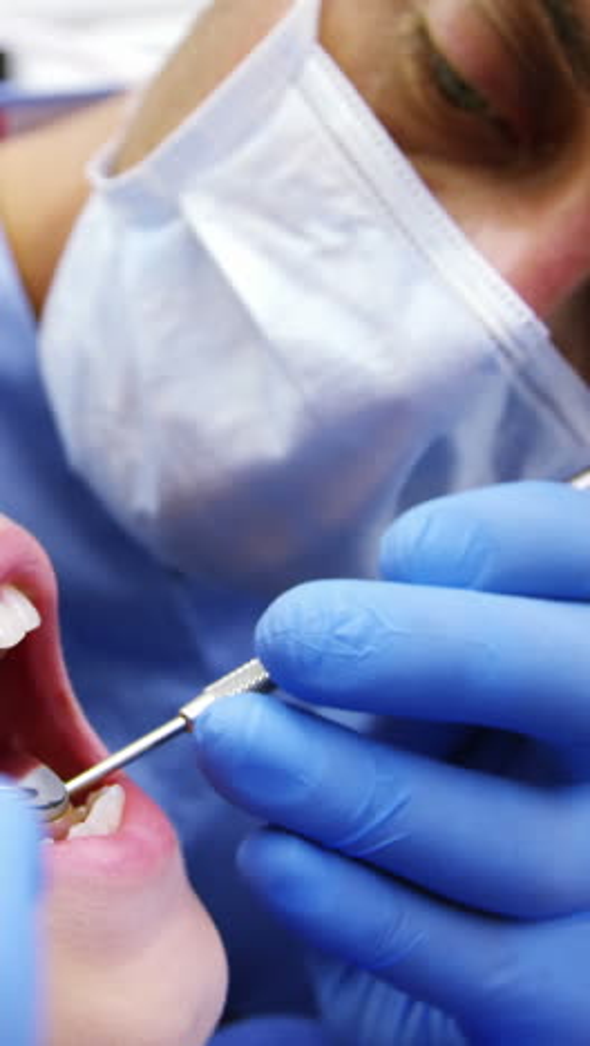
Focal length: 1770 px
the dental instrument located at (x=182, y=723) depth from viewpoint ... 31 cm
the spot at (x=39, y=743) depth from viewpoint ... 31 cm
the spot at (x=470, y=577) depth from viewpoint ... 32 cm
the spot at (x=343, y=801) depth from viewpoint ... 30 cm
